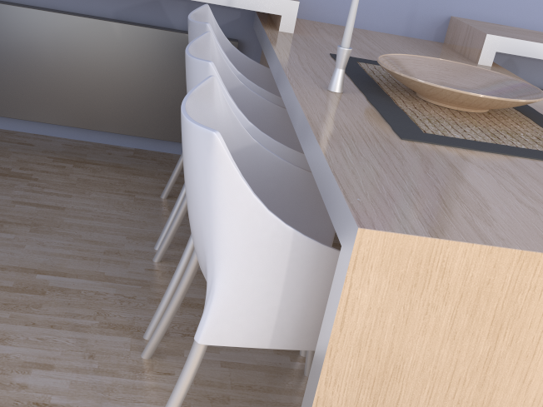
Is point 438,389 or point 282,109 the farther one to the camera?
point 282,109

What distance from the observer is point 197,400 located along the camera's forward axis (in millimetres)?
1847

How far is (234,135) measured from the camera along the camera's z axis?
174 centimetres

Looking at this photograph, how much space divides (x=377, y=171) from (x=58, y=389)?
37.4 inches

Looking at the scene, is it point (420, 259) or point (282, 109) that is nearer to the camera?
point (420, 259)

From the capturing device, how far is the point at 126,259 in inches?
97.5

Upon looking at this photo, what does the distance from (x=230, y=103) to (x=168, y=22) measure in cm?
162

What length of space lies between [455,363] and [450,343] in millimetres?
46

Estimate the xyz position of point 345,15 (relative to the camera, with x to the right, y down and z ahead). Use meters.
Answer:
(0.33, -0.85, 3.39)

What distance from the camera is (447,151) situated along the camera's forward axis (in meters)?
1.73

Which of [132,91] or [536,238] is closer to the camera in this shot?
[536,238]

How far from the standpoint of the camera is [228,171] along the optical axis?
1.31 m

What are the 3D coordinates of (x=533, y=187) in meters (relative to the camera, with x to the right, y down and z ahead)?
(0.55, -0.03, 1.59)

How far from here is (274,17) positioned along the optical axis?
3125mm

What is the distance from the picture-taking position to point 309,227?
184cm

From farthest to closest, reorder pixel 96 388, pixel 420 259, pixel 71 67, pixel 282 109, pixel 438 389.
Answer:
pixel 71 67 > pixel 282 109 > pixel 96 388 > pixel 438 389 > pixel 420 259

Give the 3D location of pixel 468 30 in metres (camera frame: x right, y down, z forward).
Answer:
(0.83, -0.73, 3.21)

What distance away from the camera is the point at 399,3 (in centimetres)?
339

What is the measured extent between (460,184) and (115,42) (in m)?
2.15

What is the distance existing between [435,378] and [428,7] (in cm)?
244

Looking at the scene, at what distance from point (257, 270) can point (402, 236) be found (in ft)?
1.00

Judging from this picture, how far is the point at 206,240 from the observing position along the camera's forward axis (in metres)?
1.41

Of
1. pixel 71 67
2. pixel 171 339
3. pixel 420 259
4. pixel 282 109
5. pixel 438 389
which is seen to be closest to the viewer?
pixel 420 259
